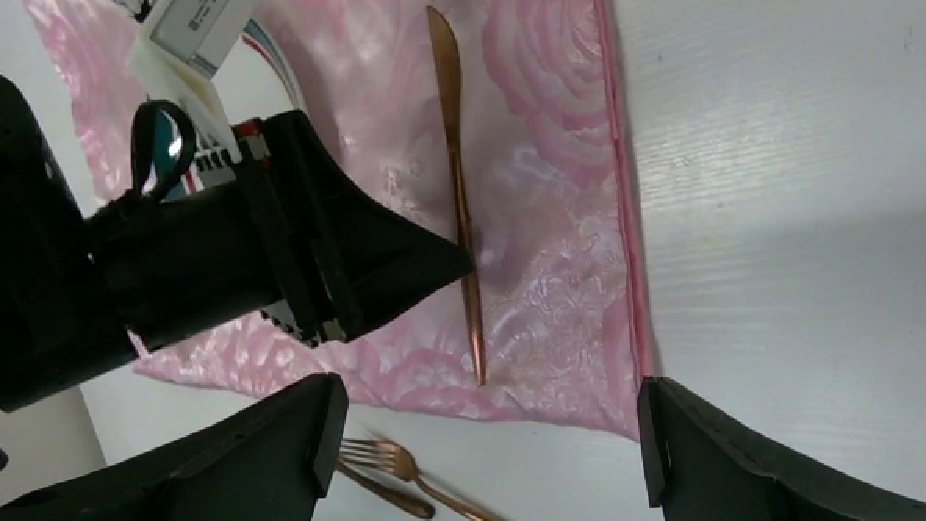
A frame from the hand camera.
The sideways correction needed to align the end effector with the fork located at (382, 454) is 3.5 inches to the left.
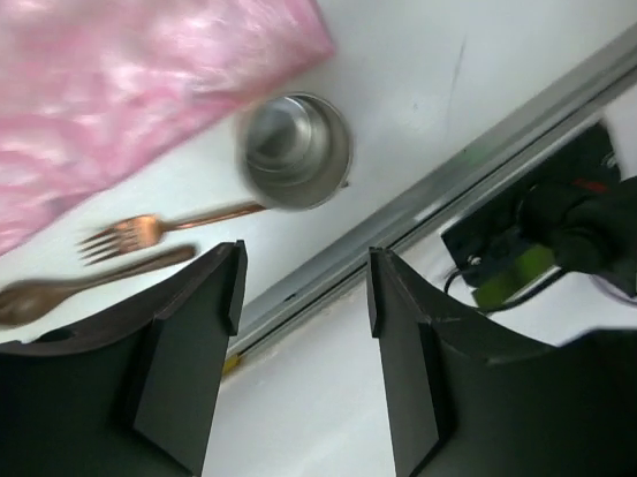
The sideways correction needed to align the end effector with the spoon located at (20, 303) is 8.8 inches to the left.
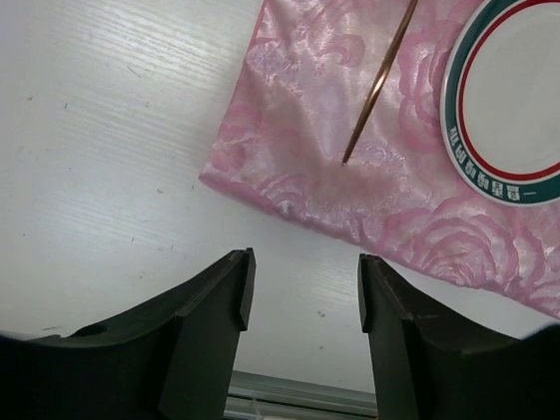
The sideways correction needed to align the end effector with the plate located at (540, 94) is 8.0 inches to the right.
